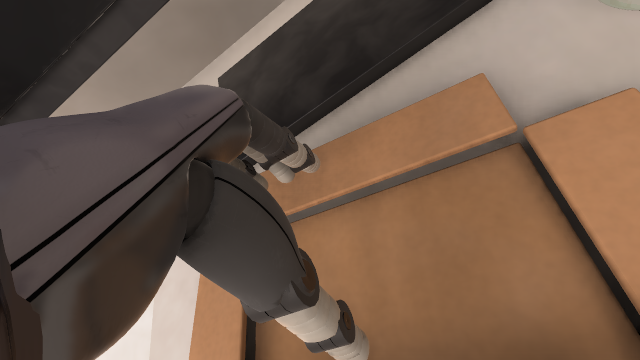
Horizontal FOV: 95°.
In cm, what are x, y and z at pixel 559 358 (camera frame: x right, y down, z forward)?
(10.3, 7.6, 12.6)

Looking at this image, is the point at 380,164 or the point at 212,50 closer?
the point at 380,164

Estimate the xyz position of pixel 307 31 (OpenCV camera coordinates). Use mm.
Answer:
(-15, -172, 341)

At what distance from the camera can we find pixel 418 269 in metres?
0.171

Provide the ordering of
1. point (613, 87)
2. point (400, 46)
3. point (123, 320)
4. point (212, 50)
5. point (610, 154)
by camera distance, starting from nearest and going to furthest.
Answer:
1. point (123, 320)
2. point (610, 154)
3. point (613, 87)
4. point (400, 46)
5. point (212, 50)

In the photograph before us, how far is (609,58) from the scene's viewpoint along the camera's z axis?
0.175m

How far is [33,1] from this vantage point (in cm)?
26.6

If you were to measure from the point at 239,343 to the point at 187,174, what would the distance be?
0.167 metres

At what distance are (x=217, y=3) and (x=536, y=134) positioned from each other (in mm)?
1237

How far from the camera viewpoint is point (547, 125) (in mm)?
157

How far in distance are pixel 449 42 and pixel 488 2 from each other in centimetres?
4.4

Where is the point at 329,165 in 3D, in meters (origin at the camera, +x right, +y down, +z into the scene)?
(0.007, -0.011, 0.224)

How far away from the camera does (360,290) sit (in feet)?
0.600

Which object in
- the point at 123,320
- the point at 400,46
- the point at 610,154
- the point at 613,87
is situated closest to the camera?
the point at 123,320

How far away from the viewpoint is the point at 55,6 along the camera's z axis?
273 mm

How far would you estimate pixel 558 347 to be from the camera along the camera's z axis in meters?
0.128

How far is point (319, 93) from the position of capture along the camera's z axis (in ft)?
0.911

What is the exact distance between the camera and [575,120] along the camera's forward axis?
15.1 centimetres

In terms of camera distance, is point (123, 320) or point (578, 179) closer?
point (123, 320)

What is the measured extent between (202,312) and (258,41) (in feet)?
1.207

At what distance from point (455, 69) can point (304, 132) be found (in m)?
0.140

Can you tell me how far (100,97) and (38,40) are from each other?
1160mm

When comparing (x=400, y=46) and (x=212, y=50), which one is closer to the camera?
(x=400, y=46)
